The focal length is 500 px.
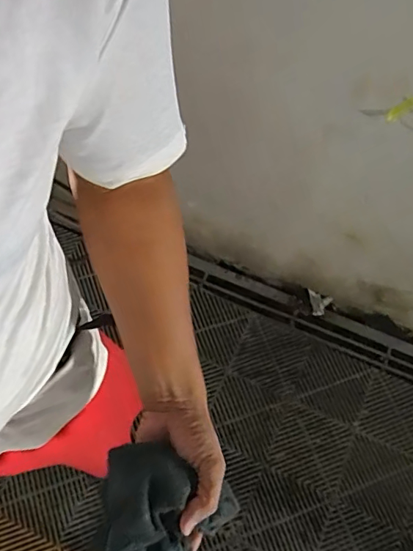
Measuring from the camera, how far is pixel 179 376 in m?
0.49

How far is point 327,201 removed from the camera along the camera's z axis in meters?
1.03

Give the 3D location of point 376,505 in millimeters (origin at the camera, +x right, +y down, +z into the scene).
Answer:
(451, 612, 1310)

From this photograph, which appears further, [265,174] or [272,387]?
[272,387]

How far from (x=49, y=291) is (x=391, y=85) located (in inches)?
30.19

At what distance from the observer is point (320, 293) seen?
153.1 cm

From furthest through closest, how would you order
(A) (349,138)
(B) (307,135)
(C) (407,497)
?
1. (C) (407,497)
2. (B) (307,135)
3. (A) (349,138)

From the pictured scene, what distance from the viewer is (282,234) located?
1159 mm

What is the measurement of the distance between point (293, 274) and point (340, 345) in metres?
0.26

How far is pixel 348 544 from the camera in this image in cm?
126.9

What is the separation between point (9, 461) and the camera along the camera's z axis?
0.59m

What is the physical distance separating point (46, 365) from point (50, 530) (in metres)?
0.99

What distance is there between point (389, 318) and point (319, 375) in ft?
0.95

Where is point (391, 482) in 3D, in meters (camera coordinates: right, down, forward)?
(0.501, 0.562, 1.341)

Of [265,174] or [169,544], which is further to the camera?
[265,174]

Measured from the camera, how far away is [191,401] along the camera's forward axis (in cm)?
49.0

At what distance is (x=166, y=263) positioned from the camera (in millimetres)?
466

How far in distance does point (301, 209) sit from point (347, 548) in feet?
2.87

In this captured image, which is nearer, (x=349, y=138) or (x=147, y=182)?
(x=147, y=182)

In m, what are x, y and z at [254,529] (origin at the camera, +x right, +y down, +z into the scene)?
(0.124, 0.652, 1.267)

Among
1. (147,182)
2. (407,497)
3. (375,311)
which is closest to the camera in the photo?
(147,182)

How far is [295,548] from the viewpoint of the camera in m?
1.25

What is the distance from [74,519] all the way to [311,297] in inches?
35.75
